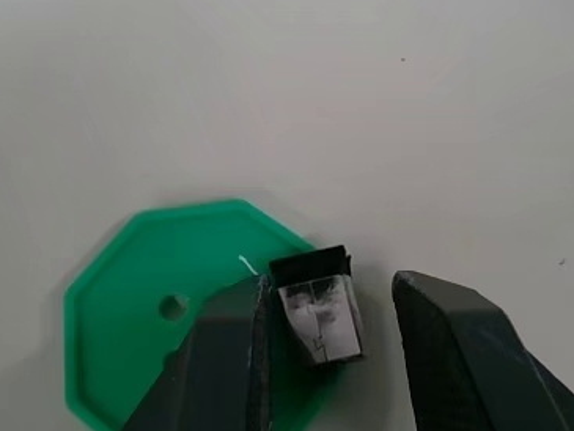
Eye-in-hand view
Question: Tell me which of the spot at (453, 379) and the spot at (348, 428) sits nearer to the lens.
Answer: the spot at (453, 379)

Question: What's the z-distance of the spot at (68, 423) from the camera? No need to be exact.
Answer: 10 centimeters

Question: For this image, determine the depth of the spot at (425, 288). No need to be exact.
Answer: 9 centimeters

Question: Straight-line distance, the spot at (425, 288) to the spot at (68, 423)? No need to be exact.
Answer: 6 centimeters

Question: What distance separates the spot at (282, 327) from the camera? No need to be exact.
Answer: 10 centimeters

